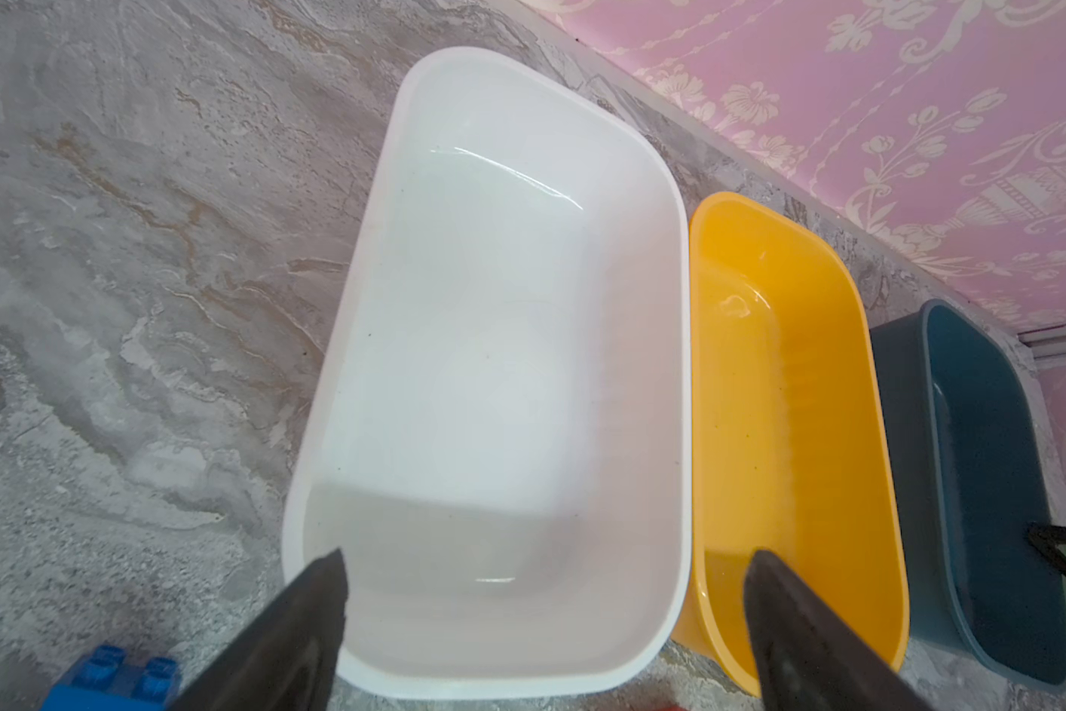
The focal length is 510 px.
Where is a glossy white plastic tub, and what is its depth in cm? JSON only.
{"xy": [494, 462], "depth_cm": 25.4}
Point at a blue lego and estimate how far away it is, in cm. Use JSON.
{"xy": [107, 698], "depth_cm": 14.6}
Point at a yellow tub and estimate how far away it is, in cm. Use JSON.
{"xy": [790, 456], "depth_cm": 35.5}
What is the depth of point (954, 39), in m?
0.360
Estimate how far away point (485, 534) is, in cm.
24.1
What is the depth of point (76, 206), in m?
0.200
